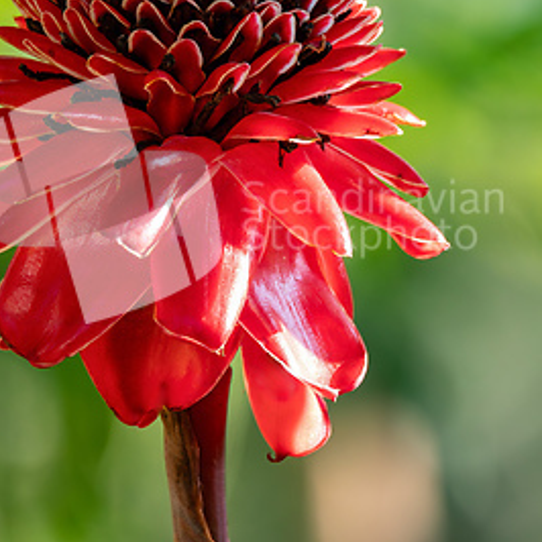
I'd like to know the width of the red petal seen at x=225, y=278.
2.6 cm
